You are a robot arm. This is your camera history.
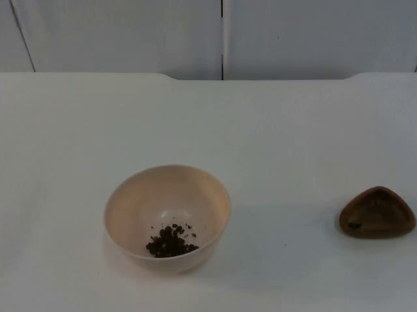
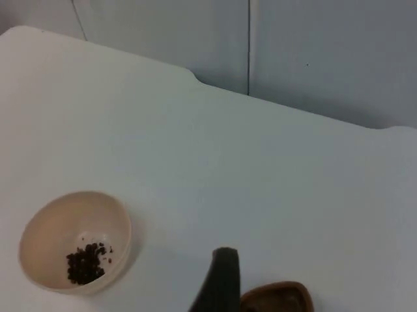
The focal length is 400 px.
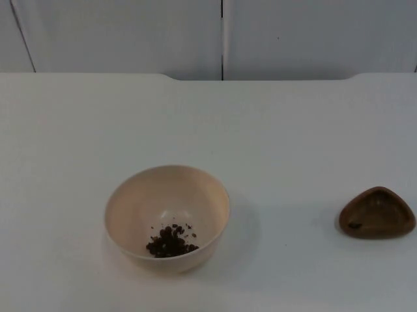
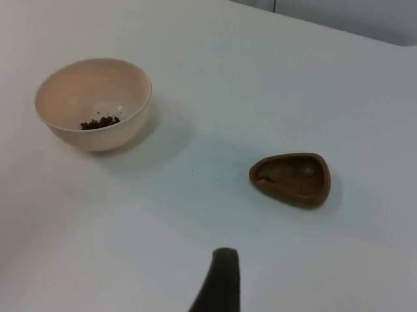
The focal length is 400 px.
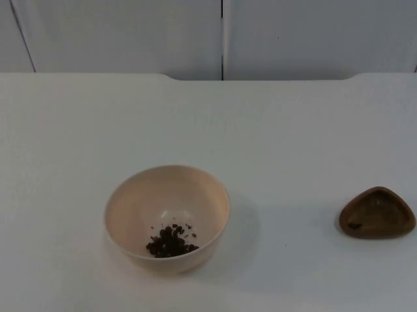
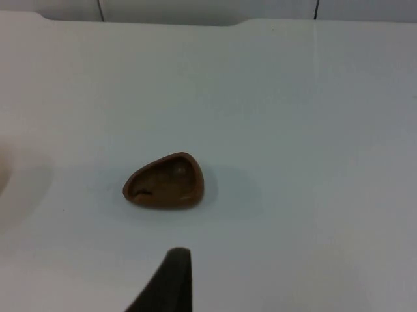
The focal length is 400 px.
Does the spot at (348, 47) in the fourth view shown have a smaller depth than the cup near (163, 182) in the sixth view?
no
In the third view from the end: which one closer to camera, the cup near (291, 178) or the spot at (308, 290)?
spot at (308, 290)
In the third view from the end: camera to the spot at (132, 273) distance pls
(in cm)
41.2
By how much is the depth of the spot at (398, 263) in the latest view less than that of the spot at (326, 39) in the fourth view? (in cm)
28.8
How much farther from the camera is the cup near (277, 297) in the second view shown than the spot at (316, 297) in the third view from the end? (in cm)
10.7
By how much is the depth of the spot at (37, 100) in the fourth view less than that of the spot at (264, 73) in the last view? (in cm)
12.8
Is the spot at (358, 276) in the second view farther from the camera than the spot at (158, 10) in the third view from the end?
no
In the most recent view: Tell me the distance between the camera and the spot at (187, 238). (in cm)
43.5
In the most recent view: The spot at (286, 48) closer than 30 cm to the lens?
no
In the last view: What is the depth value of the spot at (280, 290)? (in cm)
39.3
